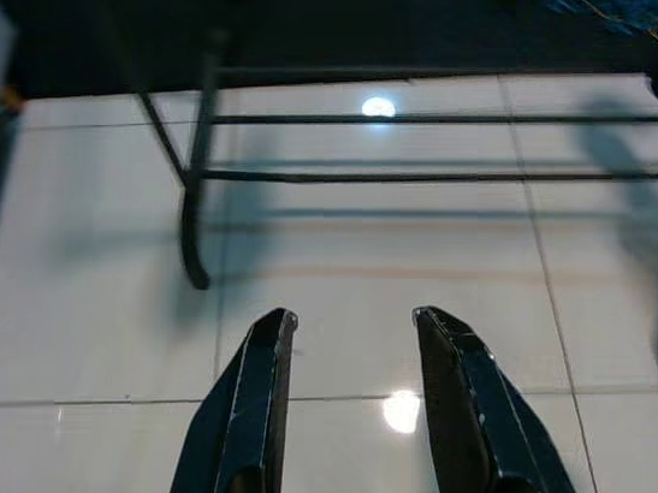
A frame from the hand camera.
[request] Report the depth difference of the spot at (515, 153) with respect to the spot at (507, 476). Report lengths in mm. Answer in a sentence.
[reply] With the spot at (507, 476) set to zero depth, the spot at (515, 153) sits at 866 mm.
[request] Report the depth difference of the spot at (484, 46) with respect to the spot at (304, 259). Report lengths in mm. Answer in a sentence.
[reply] With the spot at (304, 259) set to zero depth, the spot at (484, 46) sits at 187 mm.
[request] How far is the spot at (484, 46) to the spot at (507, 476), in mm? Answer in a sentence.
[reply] The spot at (484, 46) and the spot at (507, 476) sit about 1109 mm from each other.
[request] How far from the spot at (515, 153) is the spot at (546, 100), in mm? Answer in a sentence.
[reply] The distance separating the spot at (546, 100) and the spot at (515, 153) is roughly 149 mm.
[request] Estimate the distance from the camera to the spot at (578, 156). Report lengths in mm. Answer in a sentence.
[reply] Relative to the camera, the spot at (578, 156) sits at a depth of 926 mm.
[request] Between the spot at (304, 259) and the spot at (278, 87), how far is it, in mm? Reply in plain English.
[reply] Straight-line distance, the spot at (278, 87) to the spot at (304, 259): 390 mm.
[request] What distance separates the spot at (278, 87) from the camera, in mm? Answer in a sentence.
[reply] The camera is separated from the spot at (278, 87) by 1011 mm.
